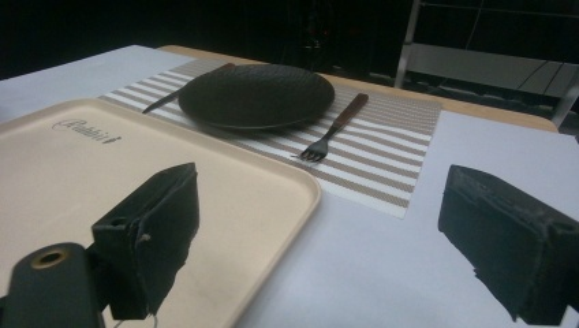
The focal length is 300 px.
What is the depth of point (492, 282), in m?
0.07
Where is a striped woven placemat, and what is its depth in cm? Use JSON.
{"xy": [369, 170], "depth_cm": 29.8}
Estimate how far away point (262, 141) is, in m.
0.34
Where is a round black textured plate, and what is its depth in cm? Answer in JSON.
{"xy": [247, 96], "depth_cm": 42.0}
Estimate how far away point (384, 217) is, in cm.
24.6
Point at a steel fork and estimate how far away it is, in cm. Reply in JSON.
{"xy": [314, 153], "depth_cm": 31.9}
